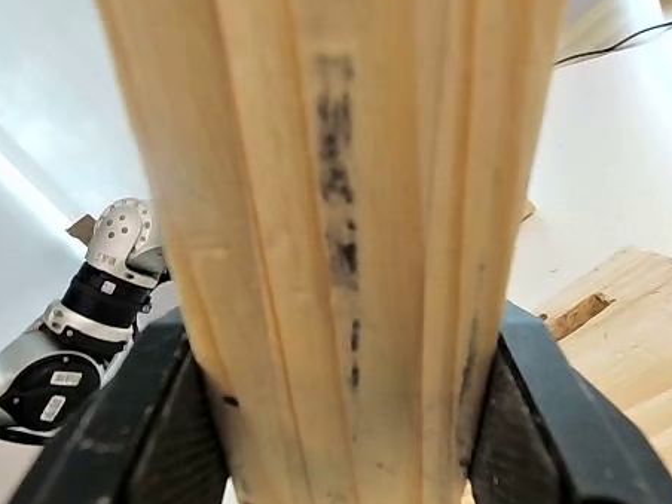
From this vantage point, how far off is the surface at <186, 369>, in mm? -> About 64mm from the camera.
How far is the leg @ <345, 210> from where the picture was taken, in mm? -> 54mm, roughly.
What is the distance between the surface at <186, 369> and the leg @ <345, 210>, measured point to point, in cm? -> Just about 3.3cm.
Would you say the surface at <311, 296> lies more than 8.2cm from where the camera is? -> no
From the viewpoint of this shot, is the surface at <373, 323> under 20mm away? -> no
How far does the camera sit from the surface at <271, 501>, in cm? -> Maybe 7.6cm.
